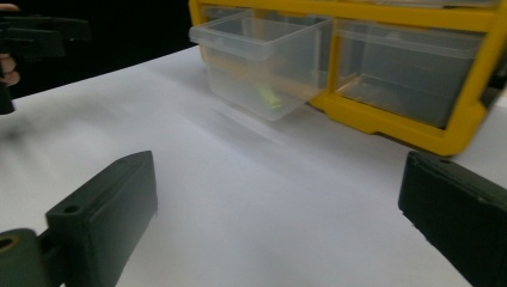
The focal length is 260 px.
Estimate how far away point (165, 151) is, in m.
0.28
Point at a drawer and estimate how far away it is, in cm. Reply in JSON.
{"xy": [263, 59], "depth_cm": 21.3}
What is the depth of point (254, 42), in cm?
21.6
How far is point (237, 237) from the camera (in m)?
0.19
